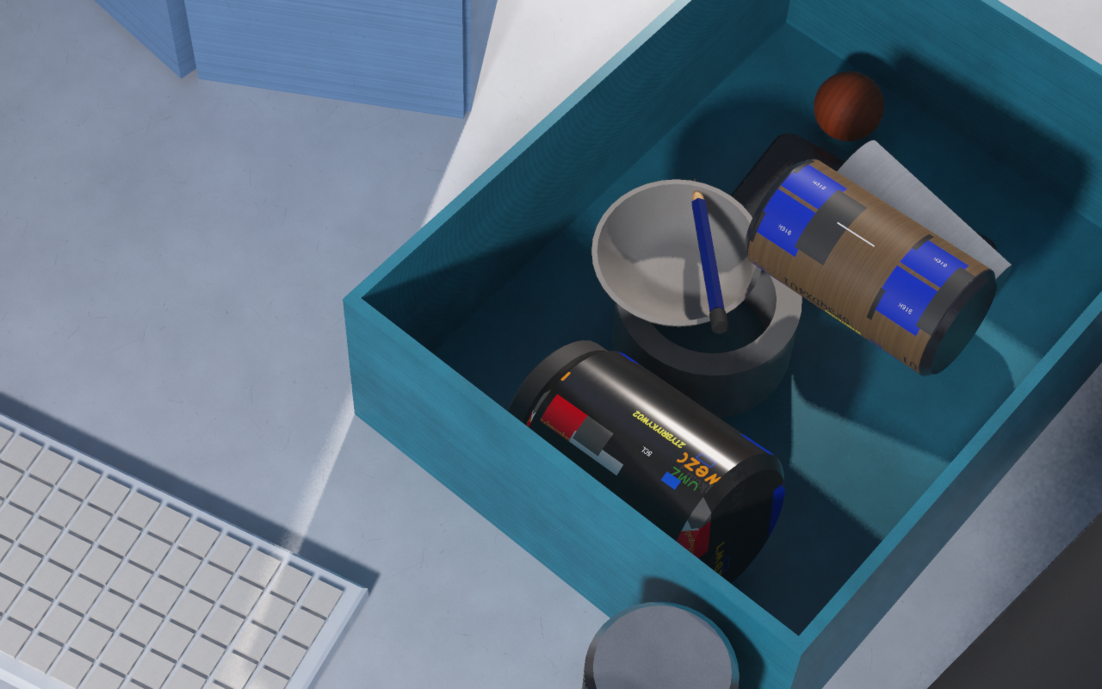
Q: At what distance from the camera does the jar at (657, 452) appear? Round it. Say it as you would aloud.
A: Forty-two inches
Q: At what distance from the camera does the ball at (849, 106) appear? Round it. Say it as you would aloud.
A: Fifty inches
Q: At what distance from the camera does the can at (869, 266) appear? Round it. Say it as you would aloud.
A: Forty-three inches
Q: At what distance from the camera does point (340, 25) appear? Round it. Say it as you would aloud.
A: Forty-nine inches
